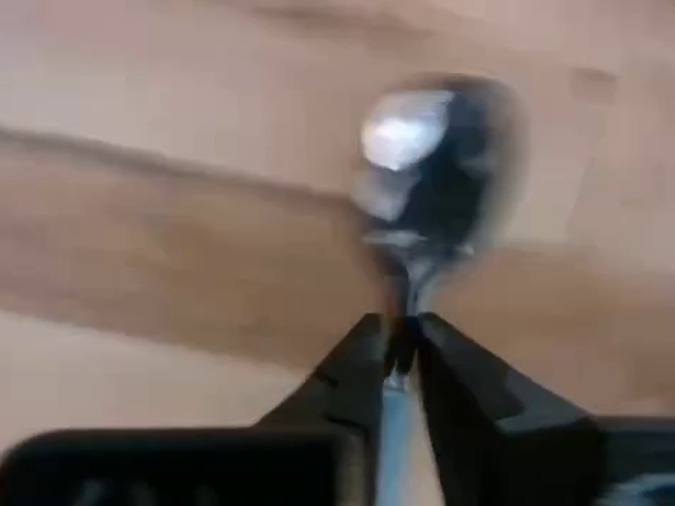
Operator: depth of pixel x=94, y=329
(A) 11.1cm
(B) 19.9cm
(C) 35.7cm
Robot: (A) 11.1cm
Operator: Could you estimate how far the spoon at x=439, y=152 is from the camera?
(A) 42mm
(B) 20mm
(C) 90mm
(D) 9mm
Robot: (C) 90mm
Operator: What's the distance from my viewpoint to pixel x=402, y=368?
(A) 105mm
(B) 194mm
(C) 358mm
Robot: (A) 105mm
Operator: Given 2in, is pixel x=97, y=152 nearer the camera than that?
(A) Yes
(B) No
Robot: (B) No
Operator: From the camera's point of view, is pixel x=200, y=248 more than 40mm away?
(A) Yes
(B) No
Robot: (A) Yes
